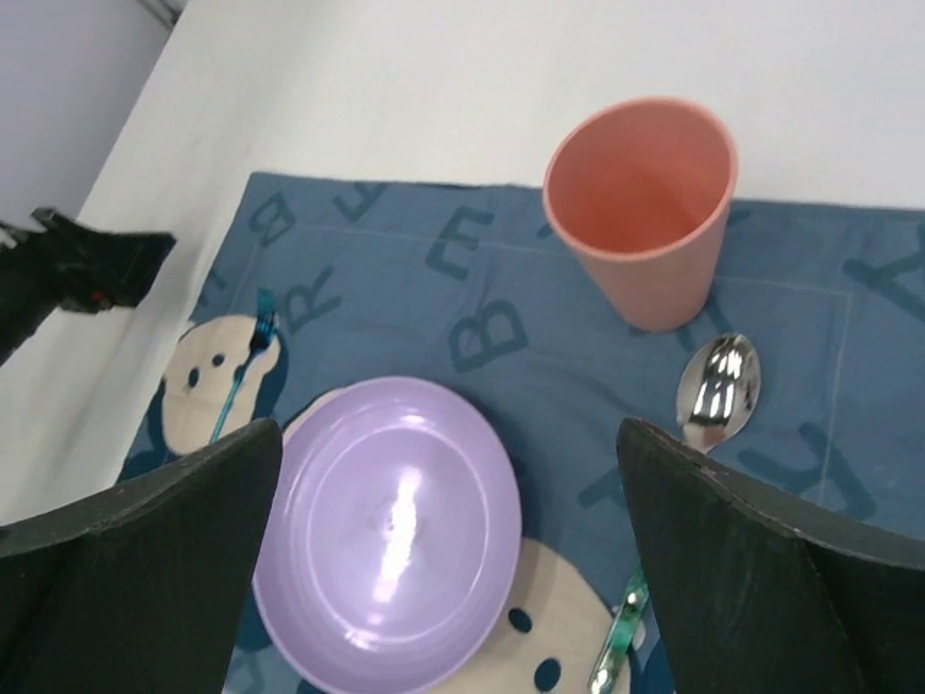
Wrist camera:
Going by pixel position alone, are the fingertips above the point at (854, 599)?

Yes

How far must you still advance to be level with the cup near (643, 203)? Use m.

Roughly 0.200 m

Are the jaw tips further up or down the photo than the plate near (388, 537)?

Up

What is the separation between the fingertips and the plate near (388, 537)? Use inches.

Roughly 10.3 in

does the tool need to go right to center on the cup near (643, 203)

Yes

